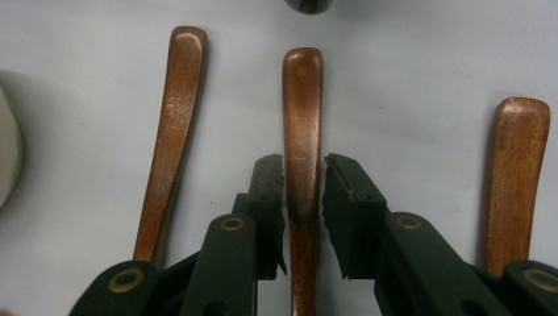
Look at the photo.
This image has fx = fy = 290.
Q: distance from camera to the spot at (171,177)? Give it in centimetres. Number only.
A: 11.3
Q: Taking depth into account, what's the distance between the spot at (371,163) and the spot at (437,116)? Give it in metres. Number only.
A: 0.031
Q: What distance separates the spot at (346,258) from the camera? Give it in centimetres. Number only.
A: 7.5
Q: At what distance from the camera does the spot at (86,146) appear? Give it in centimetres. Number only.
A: 12.5
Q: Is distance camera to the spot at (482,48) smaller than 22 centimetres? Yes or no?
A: Yes.
